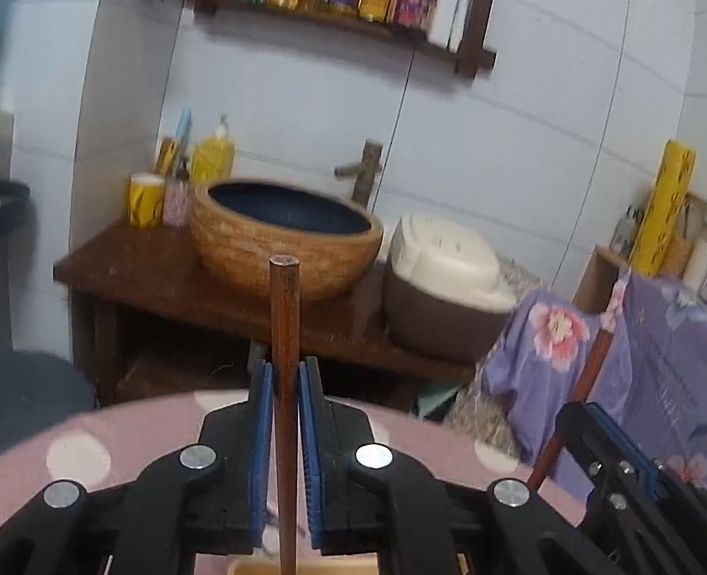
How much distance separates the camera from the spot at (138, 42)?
742 millimeters
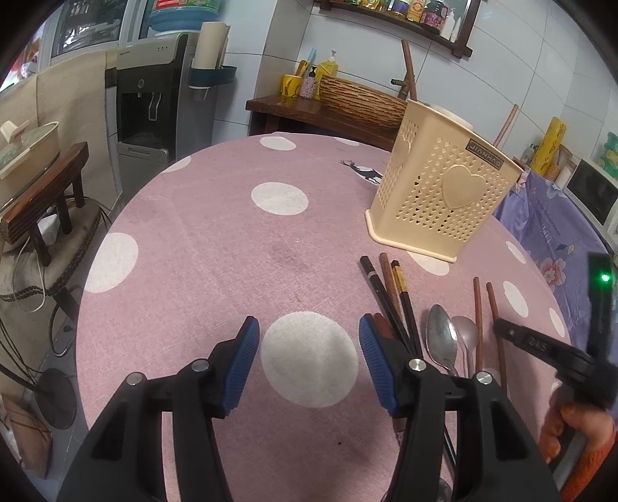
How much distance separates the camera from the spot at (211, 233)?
208 millimeters
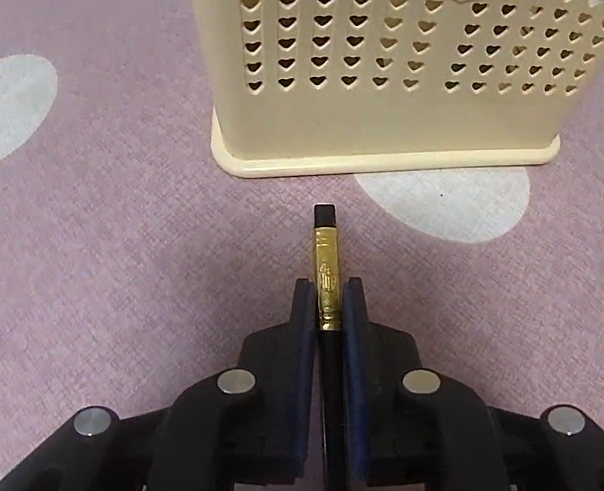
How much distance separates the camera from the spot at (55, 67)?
181 millimeters
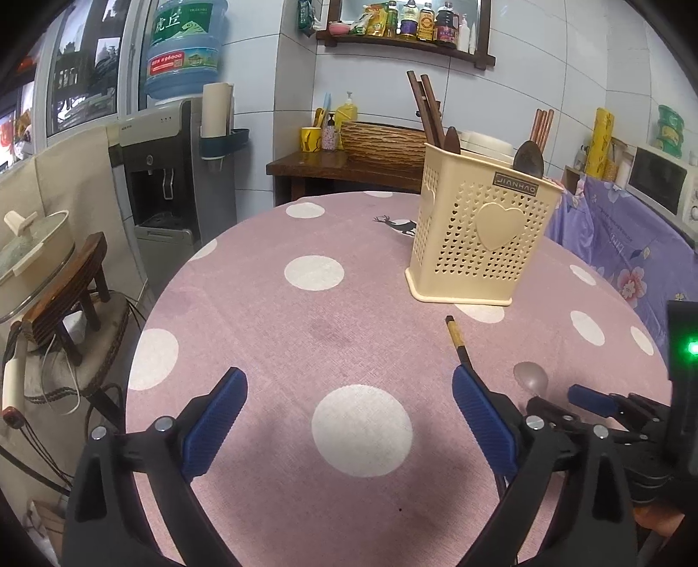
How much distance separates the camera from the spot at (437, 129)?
219 millimeters
